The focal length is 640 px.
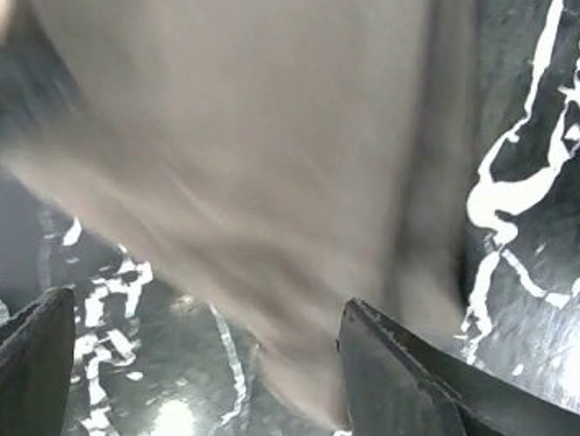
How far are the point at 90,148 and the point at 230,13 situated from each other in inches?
3.43

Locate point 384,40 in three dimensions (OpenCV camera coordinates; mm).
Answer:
(28, -55, 203)

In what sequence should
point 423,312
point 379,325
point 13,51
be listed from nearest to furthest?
point 379,325 < point 13,51 < point 423,312

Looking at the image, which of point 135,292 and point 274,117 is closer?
point 274,117

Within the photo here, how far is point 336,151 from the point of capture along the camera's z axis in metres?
0.22

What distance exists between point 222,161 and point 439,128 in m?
0.08

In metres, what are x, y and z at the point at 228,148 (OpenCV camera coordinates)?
(-0.023, -0.026, 0.236)

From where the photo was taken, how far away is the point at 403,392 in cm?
10.1

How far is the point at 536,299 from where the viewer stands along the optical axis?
0.20 metres

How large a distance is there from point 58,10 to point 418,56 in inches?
5.99

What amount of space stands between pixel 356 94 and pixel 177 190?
3.22 inches

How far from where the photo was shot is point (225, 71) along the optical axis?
22.8cm

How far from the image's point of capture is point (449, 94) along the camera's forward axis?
198 millimetres

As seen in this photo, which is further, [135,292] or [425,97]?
[135,292]

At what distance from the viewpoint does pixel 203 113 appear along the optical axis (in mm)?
236

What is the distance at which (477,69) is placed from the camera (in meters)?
0.19

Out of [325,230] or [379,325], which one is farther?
[325,230]

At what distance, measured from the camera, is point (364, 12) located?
0.669 feet

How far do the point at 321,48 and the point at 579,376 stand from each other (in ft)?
0.42

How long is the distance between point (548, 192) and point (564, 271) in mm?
23

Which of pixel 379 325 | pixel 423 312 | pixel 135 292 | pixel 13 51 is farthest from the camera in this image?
pixel 135 292

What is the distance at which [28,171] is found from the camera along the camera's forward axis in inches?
11.37

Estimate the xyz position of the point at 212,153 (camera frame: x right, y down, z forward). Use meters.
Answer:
(-0.029, -0.024, 0.238)
